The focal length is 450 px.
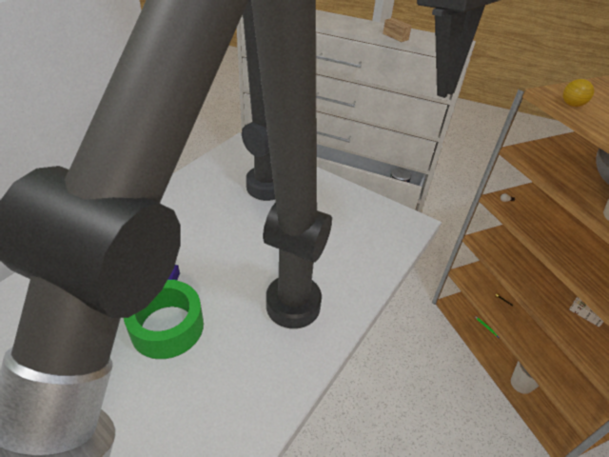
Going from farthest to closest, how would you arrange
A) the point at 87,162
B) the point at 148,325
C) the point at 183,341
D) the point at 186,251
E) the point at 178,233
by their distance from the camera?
1. the point at 186,251
2. the point at 148,325
3. the point at 183,341
4. the point at 178,233
5. the point at 87,162

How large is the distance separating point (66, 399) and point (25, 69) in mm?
899

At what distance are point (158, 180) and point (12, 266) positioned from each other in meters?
0.090

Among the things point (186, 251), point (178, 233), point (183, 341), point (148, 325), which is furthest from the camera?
point (186, 251)

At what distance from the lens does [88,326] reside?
0.241m

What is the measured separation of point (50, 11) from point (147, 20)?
0.849 metres

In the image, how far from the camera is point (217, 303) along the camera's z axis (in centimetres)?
71.6

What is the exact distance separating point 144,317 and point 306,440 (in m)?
0.709

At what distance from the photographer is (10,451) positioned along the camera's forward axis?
0.237 meters

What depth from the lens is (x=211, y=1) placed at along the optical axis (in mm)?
245

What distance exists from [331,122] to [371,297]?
3.340 feet

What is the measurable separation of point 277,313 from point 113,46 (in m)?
0.784

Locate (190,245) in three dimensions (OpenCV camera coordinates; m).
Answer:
(-0.205, 0.030, 0.806)

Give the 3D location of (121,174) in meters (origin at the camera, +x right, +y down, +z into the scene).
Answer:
(-0.096, -0.028, 0.235)

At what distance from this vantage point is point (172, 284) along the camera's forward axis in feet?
2.227

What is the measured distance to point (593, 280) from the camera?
1.015 meters

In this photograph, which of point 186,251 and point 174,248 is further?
point 186,251

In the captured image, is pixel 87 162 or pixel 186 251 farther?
pixel 186 251

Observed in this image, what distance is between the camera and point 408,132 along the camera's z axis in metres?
1.549

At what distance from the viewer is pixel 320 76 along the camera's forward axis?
60.40 inches

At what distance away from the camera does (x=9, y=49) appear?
86.6cm

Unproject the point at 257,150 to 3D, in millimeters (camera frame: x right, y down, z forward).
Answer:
(-87, -144, 831)
